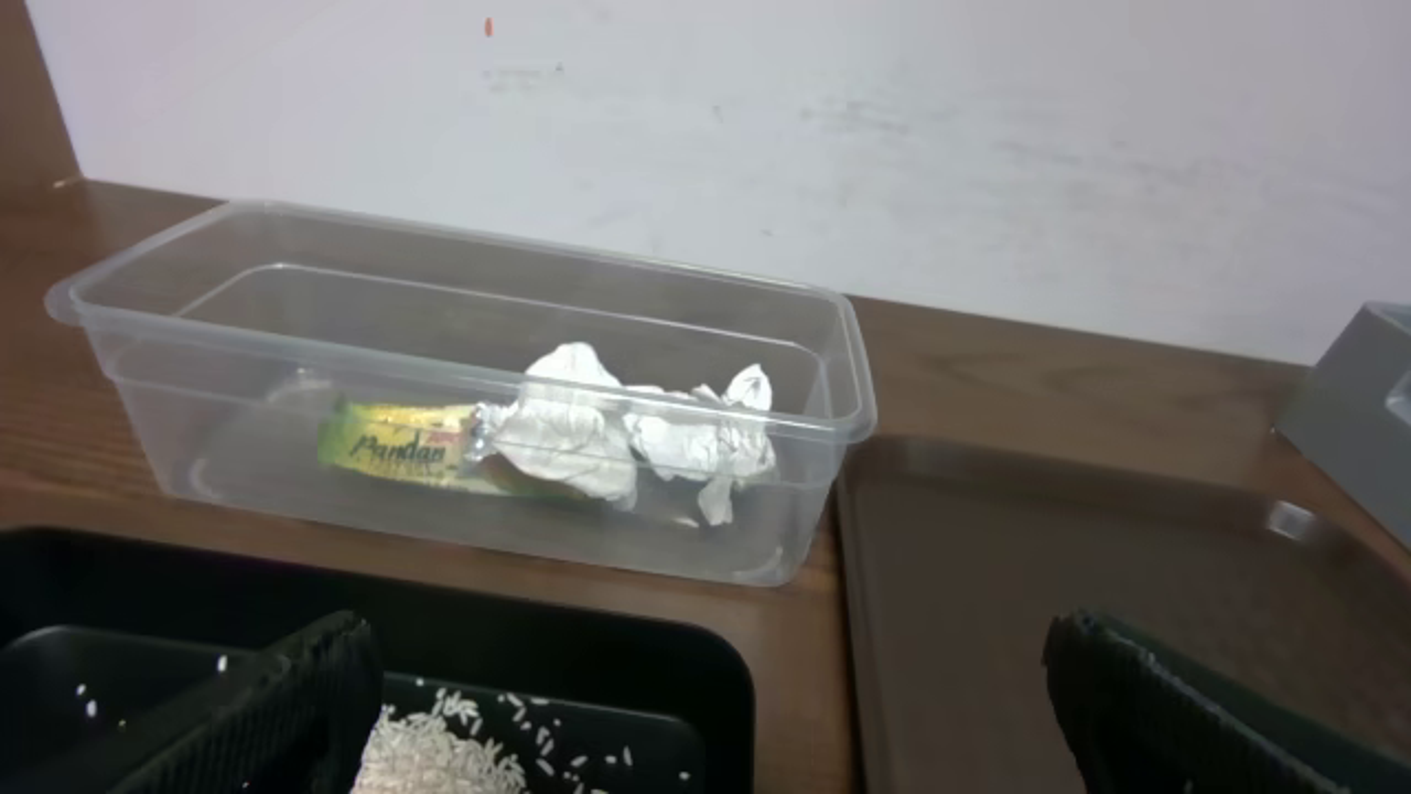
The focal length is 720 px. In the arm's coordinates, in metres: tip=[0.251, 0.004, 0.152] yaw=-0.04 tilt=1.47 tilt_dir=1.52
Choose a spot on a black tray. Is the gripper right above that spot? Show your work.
Black tray: at (124, 614)
Going straight down, the gripper lands: below the picture
Offset right in the picture ~ -0.189 m
Offset up in the picture ~ 0.111 m
Picture right, in the arm's axes = (cos(yaw), sin(yaw)) = (cos(-0.04), sin(-0.04)) = (0.999, -0.040)
Picture up, in the arm's axes = (-sin(yaw), cos(yaw)) = (0.040, 0.999)
Move = offset right * picture right + offset up * picture up = -0.189 * (0.999, -0.040) + 0.111 * (0.040, 0.999) = (-0.184, 0.118) m
Goal = tip + move = (0.251, 0.004) + (-0.184, 0.118) = (0.067, 0.122) m
Distance to move = sqrt((-0.184)**2 + 0.118**2) = 0.219 m
Lined up (within 0.02 m)? 0.219 >= 0.02, so no
